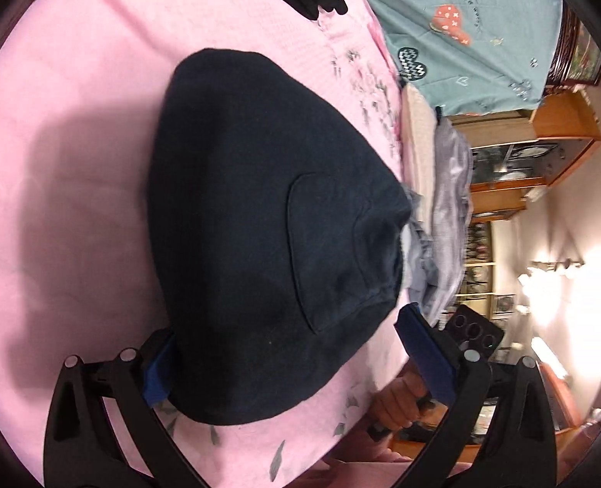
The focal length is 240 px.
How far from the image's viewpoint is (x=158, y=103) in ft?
0.30

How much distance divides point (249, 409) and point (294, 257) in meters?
0.07

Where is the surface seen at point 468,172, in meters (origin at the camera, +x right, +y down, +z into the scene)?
(0.575, -0.239, 0.637)

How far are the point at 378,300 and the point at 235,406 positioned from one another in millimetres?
135

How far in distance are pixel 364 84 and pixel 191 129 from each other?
0.40m

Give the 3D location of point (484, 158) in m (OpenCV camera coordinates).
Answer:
(1.459, -0.663, 1.374)

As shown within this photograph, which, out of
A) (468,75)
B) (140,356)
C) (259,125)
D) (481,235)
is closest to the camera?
(140,356)

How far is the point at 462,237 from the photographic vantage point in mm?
650

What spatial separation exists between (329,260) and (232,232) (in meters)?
0.06

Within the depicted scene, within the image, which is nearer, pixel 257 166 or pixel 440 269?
pixel 257 166

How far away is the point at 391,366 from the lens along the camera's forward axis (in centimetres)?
34.1

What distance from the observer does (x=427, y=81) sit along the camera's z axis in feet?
1.93

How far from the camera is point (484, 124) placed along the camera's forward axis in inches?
29.84

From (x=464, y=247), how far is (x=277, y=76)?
0.80 metres

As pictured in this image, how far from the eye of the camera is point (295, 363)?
10.0cm

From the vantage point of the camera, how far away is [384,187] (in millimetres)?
165

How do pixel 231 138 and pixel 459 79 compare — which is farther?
pixel 459 79

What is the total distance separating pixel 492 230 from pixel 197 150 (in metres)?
4.61

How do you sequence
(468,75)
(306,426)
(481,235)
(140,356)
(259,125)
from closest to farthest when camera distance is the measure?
1. (140,356)
2. (259,125)
3. (306,426)
4. (468,75)
5. (481,235)

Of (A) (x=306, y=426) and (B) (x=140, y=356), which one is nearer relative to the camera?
(B) (x=140, y=356)

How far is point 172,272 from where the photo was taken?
0.07 metres

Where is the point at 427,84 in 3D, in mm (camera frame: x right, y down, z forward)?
(443, -552, 599)

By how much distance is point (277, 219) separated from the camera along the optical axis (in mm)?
95
